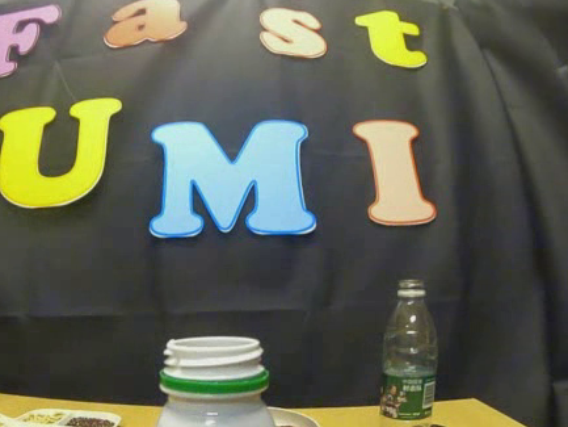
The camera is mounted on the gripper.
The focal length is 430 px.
- Is the camera closer to point x=285, y=224 than to point x=80, y=29?
- yes
- Say which is nearer to the lens: point x=298, y=269 or point x=361, y=103.
- point x=298, y=269
- What's the distance from my viewpoint to point x=457, y=235?
- approximately 94.2 cm
- does the camera sit more than 40 cm from point x=24, y=44
- yes
- How far is point x=436, y=133 located from point x=285, y=224?
- approximately 48.9 cm
- Point x=436, y=133 is how far from the camera?
- approximately 104.6 cm
- What is the direct line distance between point x=80, y=29 and point x=457, y=235?
- approximately 119.4 cm
